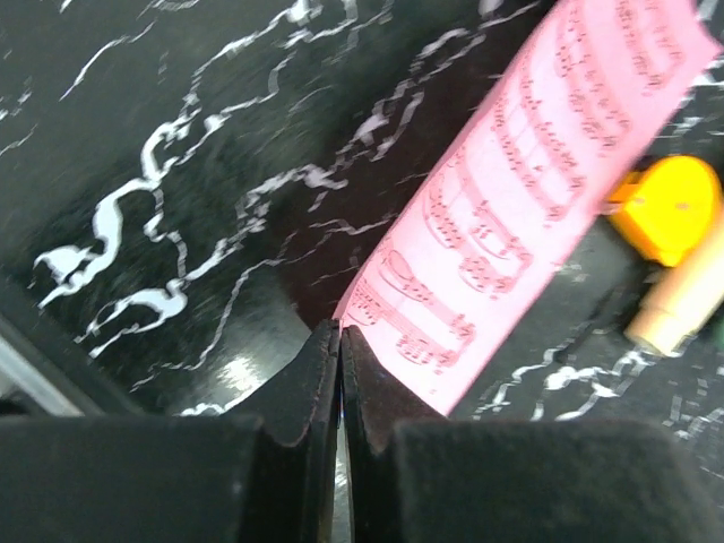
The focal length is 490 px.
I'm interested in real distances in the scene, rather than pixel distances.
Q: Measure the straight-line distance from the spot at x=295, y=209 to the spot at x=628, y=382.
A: About 0.244 meters
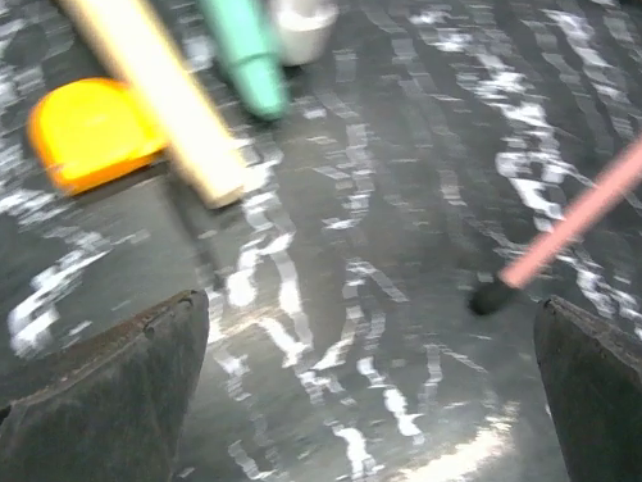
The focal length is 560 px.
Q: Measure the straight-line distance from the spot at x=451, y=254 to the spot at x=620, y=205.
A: About 0.158 meters
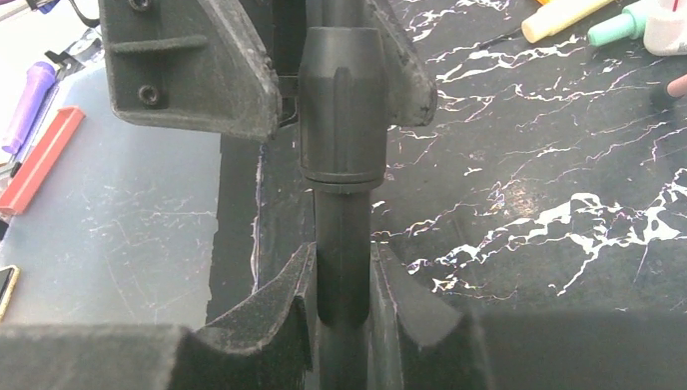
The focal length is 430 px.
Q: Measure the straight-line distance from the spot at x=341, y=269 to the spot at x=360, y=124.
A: About 0.042 meters
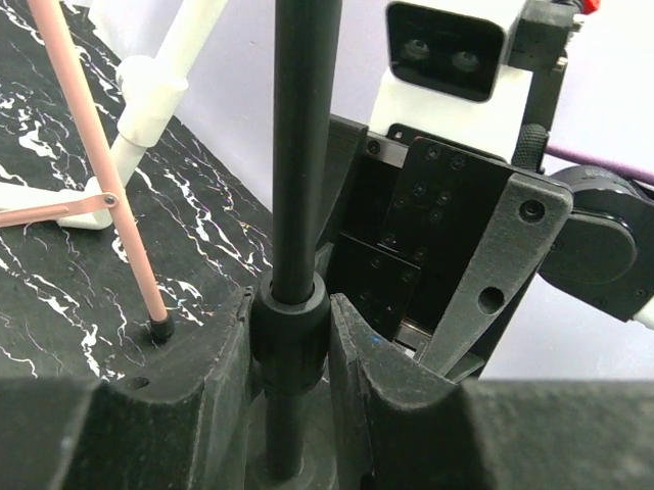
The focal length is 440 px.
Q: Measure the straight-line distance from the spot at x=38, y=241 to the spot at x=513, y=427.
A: About 0.426 meters
